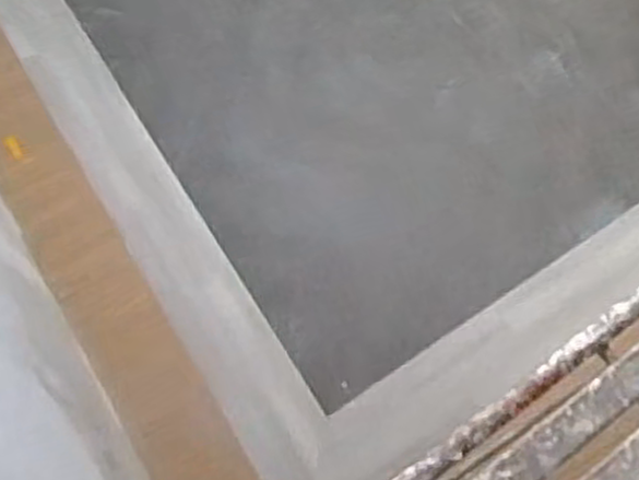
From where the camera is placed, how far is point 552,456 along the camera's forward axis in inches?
51.59

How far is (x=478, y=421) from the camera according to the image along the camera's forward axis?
4.480 ft

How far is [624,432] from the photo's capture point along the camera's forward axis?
4.262 ft

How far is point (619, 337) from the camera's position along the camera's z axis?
1374 millimetres

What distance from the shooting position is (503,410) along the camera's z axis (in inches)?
53.83

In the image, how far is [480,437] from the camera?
1352 millimetres

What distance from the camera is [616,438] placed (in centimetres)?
129.7

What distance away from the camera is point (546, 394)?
1.356 meters
